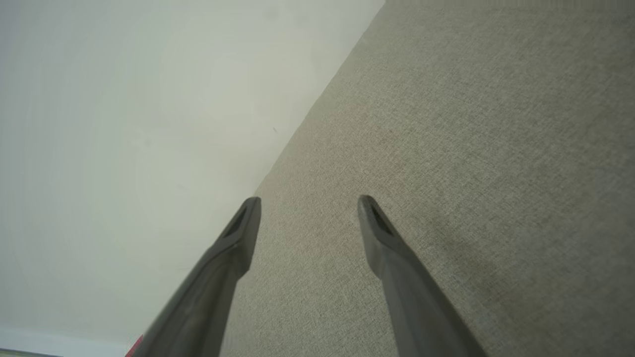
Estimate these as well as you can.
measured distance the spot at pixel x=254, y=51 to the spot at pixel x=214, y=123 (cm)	18.0
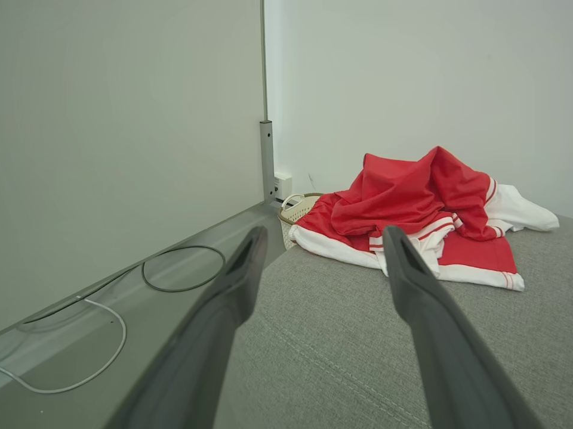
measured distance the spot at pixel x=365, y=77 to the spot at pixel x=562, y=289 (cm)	65.5
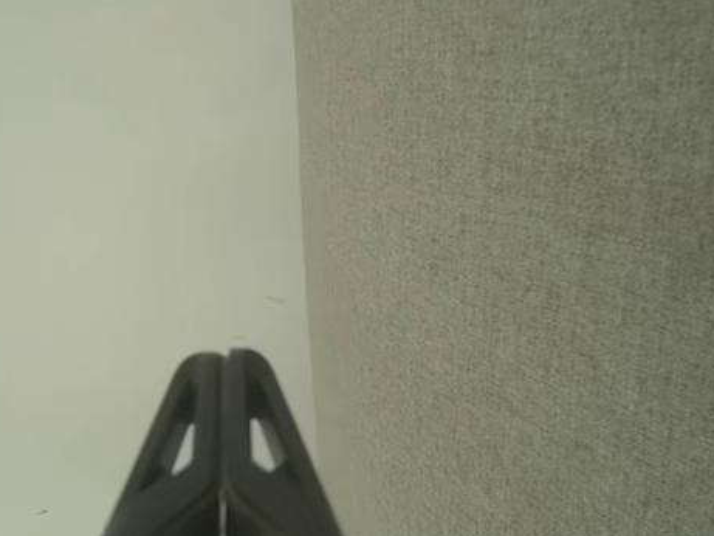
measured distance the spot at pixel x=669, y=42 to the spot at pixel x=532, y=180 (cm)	5.4
